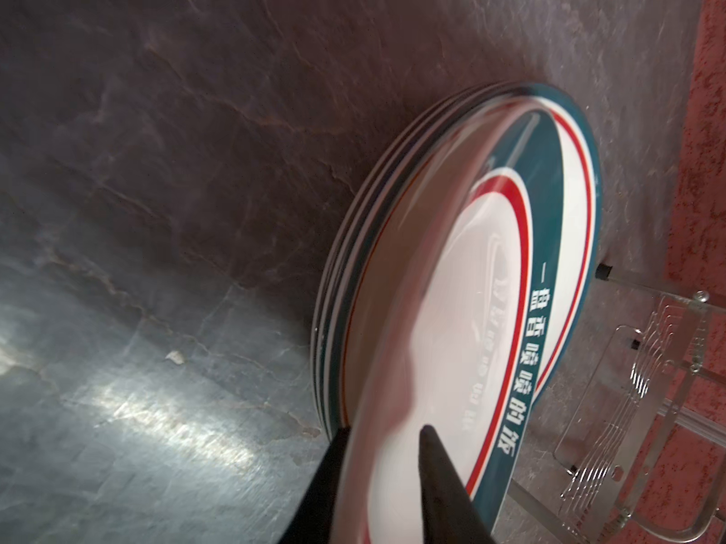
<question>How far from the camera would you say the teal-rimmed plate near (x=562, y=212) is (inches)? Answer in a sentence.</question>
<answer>The distance between the lens and the teal-rimmed plate near (x=562, y=212) is 6.4 in.</answer>
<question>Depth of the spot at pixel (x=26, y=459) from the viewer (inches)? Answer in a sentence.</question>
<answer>The camera sees the spot at pixel (x=26, y=459) at a depth of 3.8 in.</answer>
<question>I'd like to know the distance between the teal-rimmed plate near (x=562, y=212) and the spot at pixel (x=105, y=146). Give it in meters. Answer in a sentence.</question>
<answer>The real-world distance between the teal-rimmed plate near (x=562, y=212) and the spot at pixel (x=105, y=146) is approximately 0.194 m.</answer>
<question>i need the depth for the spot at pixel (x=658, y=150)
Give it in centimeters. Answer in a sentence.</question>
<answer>Measured from the camera, the spot at pixel (x=658, y=150) is 31.2 cm away.</answer>
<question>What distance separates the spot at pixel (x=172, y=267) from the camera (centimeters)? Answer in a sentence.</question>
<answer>The spot at pixel (x=172, y=267) is at a depth of 10.1 cm.</answer>
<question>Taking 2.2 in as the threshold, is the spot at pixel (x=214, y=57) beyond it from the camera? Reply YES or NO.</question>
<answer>YES.</answer>
